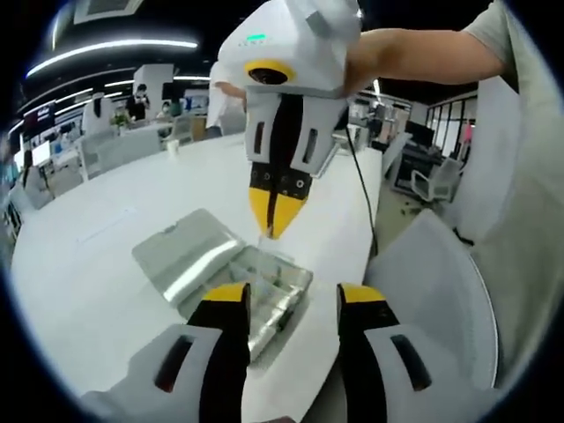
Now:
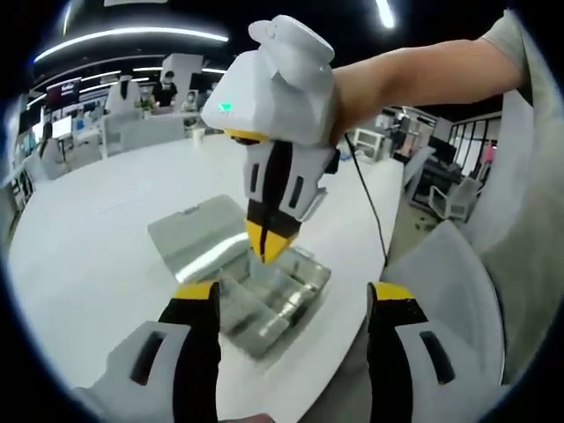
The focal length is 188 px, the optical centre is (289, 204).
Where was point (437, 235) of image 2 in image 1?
[420, 226]
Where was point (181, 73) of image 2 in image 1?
[153, 84]
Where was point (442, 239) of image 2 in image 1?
[425, 229]
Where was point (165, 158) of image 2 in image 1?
[143, 174]
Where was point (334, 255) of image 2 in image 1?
[316, 254]
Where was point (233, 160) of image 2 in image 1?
[208, 168]
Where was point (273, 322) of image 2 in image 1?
[264, 328]
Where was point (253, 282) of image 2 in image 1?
hidden
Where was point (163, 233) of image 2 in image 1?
[147, 254]
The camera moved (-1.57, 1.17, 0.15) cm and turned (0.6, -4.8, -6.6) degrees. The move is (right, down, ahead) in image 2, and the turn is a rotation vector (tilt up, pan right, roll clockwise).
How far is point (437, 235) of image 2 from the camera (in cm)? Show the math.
Match in image 1: (420, 226)
Lens distortion: too large to triangulate
Depth ≈ 23.1 cm
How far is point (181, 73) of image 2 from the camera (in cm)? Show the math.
Match in image 1: (153, 84)
Lens distortion: too large to triangulate
Depth ≈ 319.7 cm
